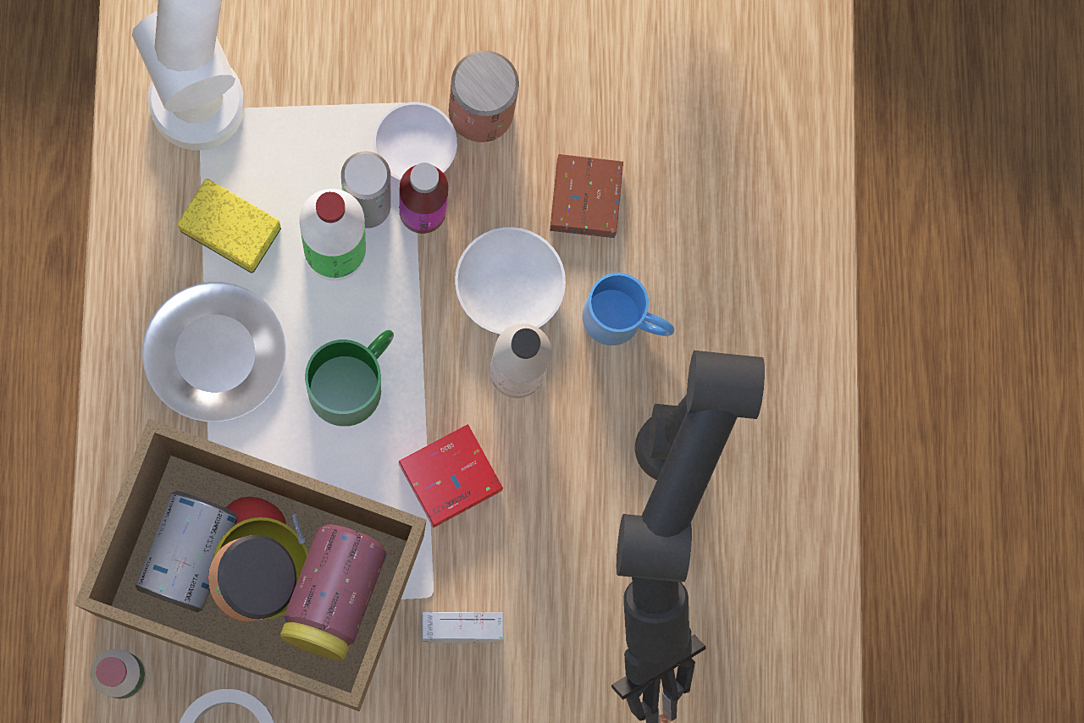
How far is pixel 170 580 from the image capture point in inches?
87.37

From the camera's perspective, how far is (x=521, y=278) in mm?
2432

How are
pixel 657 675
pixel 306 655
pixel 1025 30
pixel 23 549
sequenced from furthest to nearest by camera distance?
pixel 1025 30
pixel 23 549
pixel 306 655
pixel 657 675

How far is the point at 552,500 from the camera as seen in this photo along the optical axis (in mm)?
2393

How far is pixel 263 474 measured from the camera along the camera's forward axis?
2225mm

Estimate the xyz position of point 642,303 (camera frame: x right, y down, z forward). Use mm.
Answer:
(110, -64, 2392)

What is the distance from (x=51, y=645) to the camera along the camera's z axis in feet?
9.657

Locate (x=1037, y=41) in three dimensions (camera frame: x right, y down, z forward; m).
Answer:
(0.729, -0.470, 3.199)

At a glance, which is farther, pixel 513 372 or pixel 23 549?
pixel 23 549

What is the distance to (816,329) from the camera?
2.448 meters

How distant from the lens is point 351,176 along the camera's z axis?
230.3 centimetres

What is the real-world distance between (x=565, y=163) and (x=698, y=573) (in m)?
0.479

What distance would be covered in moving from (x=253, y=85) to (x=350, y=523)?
510 millimetres

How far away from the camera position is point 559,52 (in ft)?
8.160

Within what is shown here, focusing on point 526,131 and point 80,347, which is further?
point 80,347

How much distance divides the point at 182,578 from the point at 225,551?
0.238 ft

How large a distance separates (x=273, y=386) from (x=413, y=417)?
15.7cm
